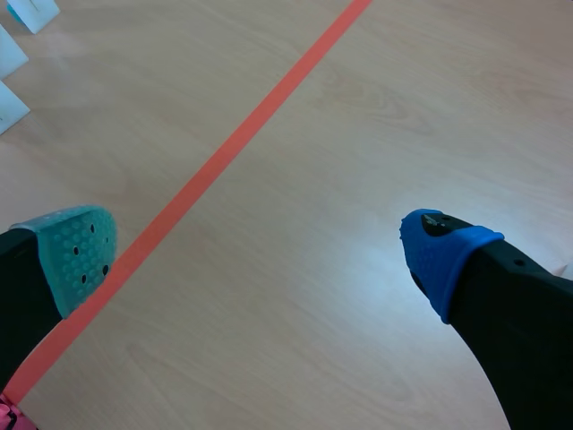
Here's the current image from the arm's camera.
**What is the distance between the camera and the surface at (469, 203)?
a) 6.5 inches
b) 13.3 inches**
b)

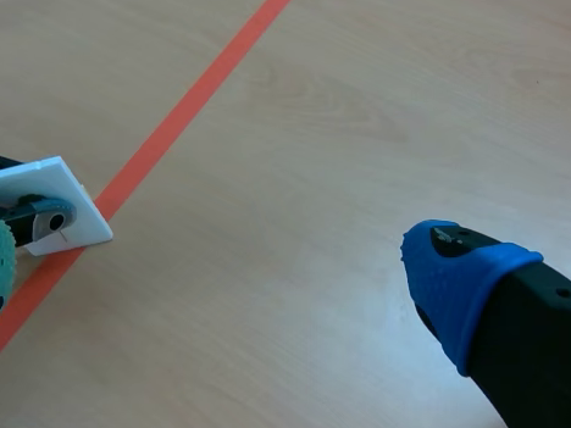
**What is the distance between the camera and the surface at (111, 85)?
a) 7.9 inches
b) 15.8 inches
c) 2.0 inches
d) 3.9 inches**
b)

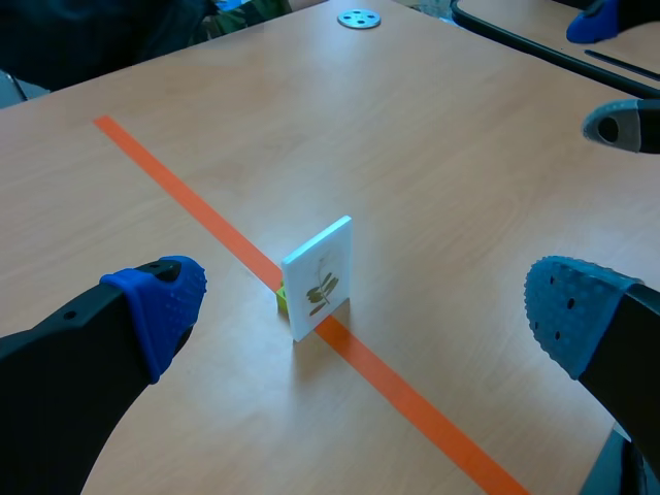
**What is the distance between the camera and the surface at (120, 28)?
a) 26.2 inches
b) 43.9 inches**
a)

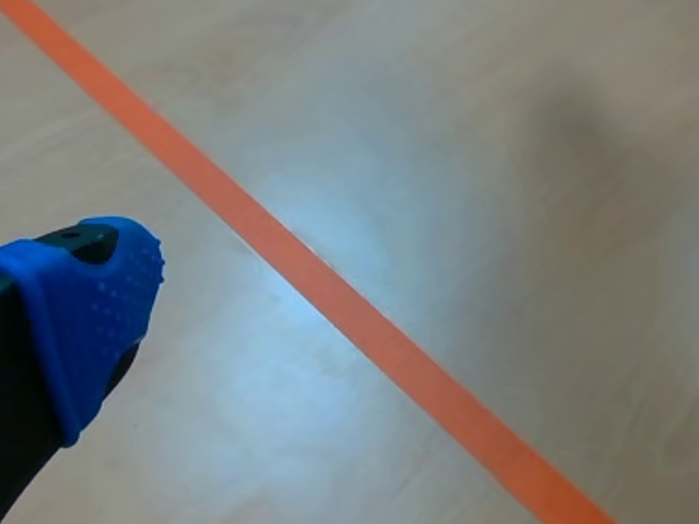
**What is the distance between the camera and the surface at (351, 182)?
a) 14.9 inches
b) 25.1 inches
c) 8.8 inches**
a)

